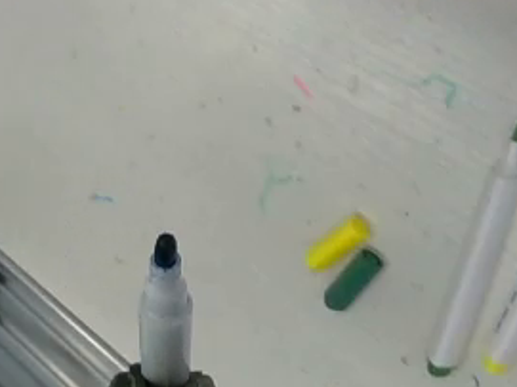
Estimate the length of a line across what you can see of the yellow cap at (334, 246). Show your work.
Actual size ≈ 3.3 cm
Edge pixels: (308, 266), (367, 222)
Size in pixels = √((367 − 308)² + (266 − 222)²) = 74 px
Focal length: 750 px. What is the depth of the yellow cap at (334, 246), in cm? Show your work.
Distance = focal length × actual size / size in pixels = 750 × 3.3 / 74 = 33.4 cm
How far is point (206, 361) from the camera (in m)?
0.407
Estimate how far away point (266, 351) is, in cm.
38.2
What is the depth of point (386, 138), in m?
0.314
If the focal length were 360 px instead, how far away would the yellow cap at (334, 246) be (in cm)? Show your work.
Distance = focal length × actual size / size in pixels = 360 × 3.3 / 74 = 16.1 cm
